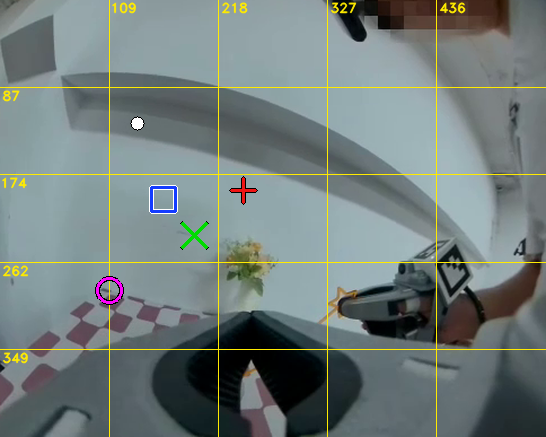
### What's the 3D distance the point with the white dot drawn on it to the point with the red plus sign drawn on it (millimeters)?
468 mm

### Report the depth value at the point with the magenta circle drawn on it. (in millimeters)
434 mm

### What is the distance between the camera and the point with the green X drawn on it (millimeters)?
543 mm

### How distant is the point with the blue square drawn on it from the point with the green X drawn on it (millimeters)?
166 mm

